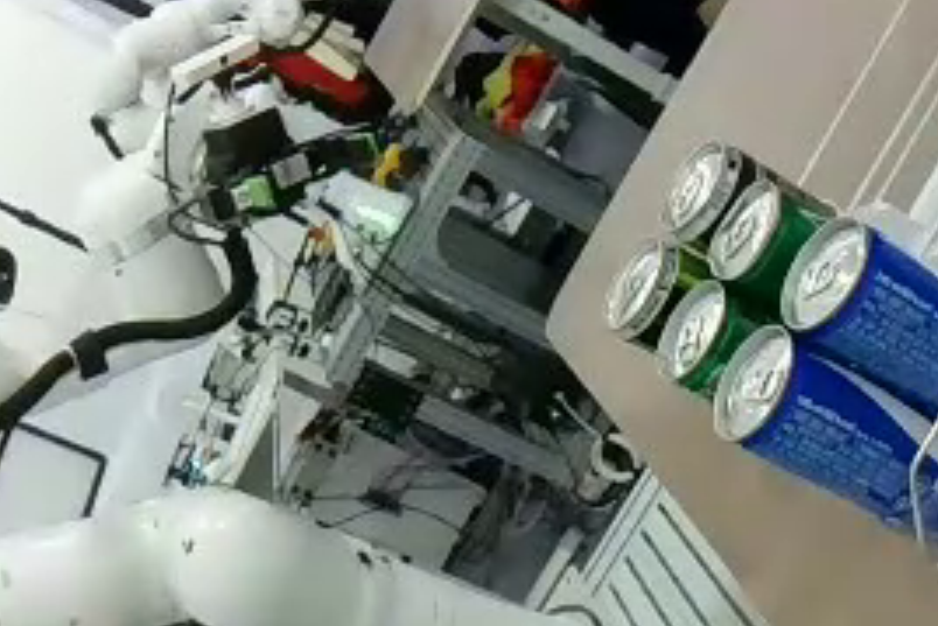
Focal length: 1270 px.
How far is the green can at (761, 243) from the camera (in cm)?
59.6
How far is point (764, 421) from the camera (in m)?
0.496
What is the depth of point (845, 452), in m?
0.507
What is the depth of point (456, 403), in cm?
304.1
